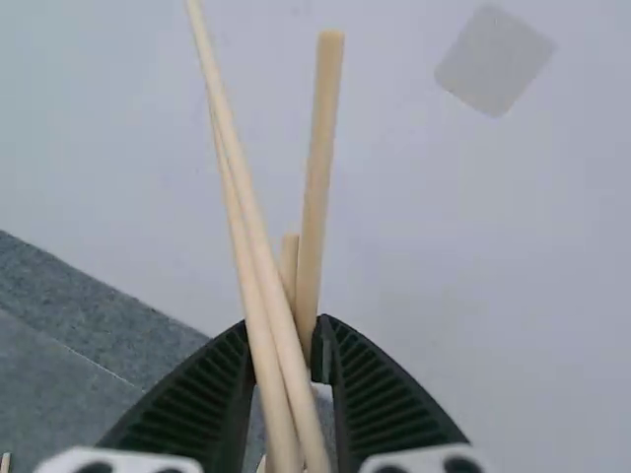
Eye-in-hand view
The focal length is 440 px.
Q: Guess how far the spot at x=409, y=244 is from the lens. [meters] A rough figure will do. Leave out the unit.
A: 0.38
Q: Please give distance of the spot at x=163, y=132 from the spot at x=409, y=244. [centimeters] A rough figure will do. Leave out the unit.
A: 24
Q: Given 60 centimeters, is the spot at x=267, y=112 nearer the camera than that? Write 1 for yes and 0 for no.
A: 1
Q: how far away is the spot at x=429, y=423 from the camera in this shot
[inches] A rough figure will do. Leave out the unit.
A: 3
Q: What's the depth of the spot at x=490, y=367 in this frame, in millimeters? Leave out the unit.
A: 425
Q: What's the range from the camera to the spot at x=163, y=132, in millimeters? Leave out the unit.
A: 389
